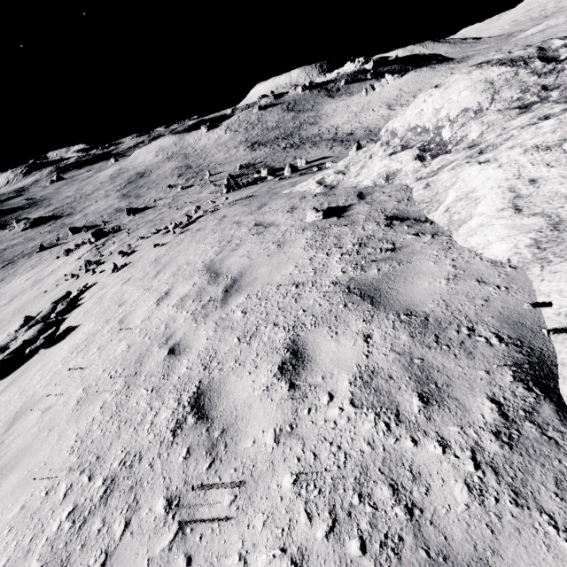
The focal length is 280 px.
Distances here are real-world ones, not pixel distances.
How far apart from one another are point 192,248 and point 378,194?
5.40 meters

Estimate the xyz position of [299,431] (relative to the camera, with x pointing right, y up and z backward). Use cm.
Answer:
(12, -116, -221)

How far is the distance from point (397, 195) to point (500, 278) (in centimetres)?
369

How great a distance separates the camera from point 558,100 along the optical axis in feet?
16.6

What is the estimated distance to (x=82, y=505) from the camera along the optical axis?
8.17 feet

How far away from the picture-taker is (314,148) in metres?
51.7

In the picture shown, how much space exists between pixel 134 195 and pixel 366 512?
7495 cm

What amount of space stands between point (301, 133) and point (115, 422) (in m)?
80.4

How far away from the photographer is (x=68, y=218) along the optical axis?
65.1 m

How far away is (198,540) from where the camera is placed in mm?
1872

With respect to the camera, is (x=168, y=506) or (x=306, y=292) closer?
(x=168, y=506)

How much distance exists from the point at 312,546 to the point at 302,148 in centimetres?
6015

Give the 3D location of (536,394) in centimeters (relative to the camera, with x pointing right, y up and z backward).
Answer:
(159, -70, -179)

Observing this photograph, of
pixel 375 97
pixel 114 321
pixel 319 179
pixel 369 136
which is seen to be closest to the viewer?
pixel 114 321

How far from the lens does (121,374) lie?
4.09 metres

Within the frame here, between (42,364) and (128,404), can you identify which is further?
(42,364)

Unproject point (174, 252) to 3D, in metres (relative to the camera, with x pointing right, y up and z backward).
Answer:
(-3.51, 0.99, -9.16)

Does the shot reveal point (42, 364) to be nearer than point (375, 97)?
Yes

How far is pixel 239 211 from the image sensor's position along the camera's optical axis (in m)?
10.9

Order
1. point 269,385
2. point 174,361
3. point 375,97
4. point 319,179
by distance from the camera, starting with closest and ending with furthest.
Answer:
point 269,385, point 174,361, point 319,179, point 375,97

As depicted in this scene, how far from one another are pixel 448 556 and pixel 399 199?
542 centimetres

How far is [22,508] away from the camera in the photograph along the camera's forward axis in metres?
2.76

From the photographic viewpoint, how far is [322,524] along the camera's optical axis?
5.47ft
